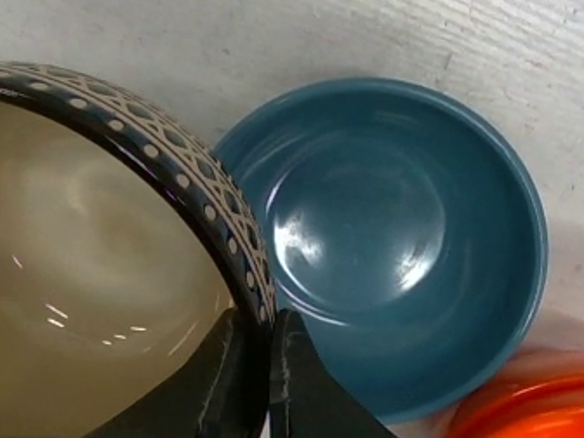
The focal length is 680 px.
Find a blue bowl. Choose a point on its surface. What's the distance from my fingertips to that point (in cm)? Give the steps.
Where the fingertips would meet: at (262, 329), depth: about 14.9 cm
Blue bowl: at (397, 207), depth: about 24.8 cm
Forward = object depth - fingertip depth = 24.8 - 14.9 = 9.9 cm
Right of the fingertips: about 4.5 cm
Down from the fingertips: about -3.3 cm
Straight-line distance = sqrt(forward^2 + right^2 + down^2) = sqrt(9.9^2 + 4.5^2 + (-3.3)^2) = 11.4 cm
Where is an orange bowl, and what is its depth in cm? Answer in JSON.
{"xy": [555, 400], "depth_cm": 19.9}
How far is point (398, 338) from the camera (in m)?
0.256
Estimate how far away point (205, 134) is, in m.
0.250
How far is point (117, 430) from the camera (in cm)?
8.3
